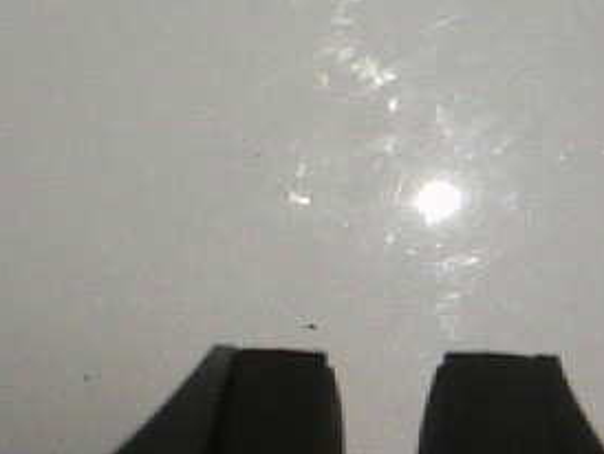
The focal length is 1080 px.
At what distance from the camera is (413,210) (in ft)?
1.190

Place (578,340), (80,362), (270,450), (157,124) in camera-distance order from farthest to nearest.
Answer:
(157,124) → (80,362) → (578,340) → (270,450)

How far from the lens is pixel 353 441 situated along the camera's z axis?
1.076 ft

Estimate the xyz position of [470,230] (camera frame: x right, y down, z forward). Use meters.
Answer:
(0.056, 0.001, 0.355)

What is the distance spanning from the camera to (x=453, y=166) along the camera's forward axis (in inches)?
14.48

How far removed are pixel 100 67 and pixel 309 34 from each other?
81 mm

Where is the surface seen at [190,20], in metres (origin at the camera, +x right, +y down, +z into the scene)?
(-0.043, -0.080, 0.422)

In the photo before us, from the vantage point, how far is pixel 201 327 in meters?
0.357

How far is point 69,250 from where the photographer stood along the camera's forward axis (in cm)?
38.1

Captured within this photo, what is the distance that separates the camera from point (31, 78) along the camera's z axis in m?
0.423

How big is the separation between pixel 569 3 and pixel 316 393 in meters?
0.316

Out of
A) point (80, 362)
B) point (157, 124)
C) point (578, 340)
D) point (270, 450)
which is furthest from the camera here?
point (157, 124)

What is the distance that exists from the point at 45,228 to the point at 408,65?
0.142 m

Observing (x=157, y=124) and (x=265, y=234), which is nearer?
(x=265, y=234)

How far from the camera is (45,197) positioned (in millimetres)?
394

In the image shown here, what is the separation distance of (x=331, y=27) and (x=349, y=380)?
0.142m

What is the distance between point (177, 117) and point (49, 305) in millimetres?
82

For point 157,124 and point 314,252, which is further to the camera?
point 157,124

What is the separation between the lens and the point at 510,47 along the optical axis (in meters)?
0.388

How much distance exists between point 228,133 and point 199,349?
83mm

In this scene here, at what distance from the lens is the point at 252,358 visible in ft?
0.385

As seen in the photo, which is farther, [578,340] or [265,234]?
[265,234]

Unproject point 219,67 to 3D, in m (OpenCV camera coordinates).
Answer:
(-0.031, -0.060, 0.409)
